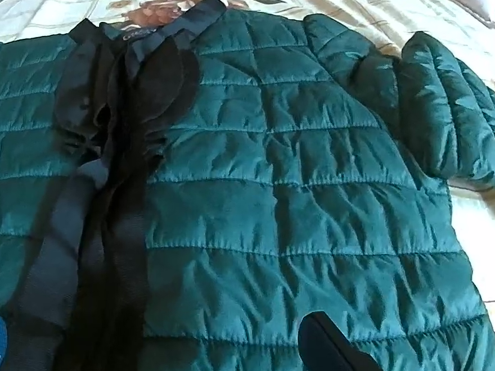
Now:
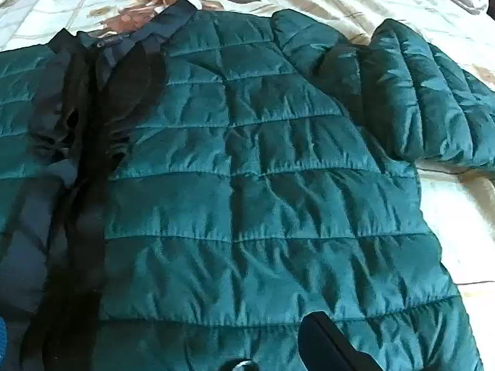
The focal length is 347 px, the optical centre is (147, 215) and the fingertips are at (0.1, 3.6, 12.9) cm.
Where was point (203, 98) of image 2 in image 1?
[239, 101]
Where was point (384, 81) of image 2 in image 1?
[422, 97]
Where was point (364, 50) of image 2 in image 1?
[398, 62]
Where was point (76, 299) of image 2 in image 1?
[117, 315]
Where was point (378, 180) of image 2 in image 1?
[416, 196]
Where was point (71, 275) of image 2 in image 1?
[109, 287]
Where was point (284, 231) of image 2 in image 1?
[331, 247]
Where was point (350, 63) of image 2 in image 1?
[387, 75]
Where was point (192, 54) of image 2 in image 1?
[224, 54]
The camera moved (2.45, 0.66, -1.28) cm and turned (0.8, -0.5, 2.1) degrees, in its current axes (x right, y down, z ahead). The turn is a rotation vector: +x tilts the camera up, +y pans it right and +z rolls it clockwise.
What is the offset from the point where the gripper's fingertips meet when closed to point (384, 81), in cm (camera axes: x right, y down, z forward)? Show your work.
Same point in image 1: (422, 97)
Lens distortion: too large to triangulate
Depth ≈ 18.8 cm
Right of the camera ≈ 16.6 cm
Down from the camera ≈ -9.4 cm
Offset = (right, down, depth) - fingertips = (16.6, -9.4, 18.8) - (0.1, 3.6, 12.9) = (16.5, -13.0, 5.9) cm
Between the fingers? no
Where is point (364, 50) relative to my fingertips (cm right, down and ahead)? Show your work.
Same point in image 1: (398, 62)
Lens distortion: too large to triangulate
Depth ≈ 21.4 cm
Right of the camera ≈ 17.4 cm
Down from the camera ≈ -13.3 cm
Offset = (right, down, depth) - fingertips = (17.4, -13.3, 21.4) - (0.1, 3.6, 12.9) = (17.3, -16.9, 8.5) cm
Between the fingers? no
